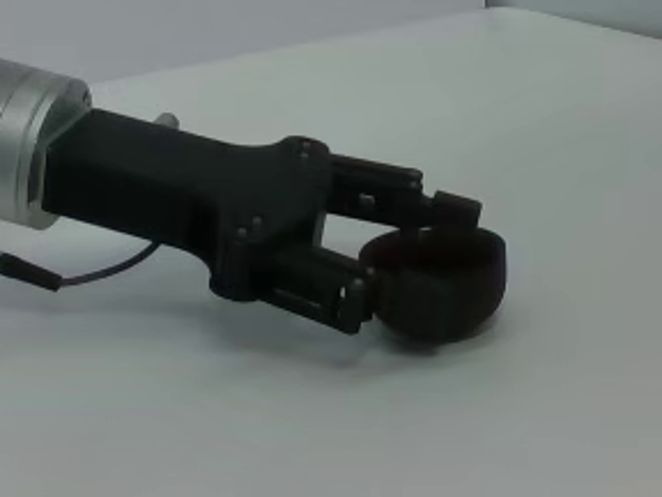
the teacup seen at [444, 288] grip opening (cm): 4.5
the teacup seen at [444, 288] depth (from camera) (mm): 463
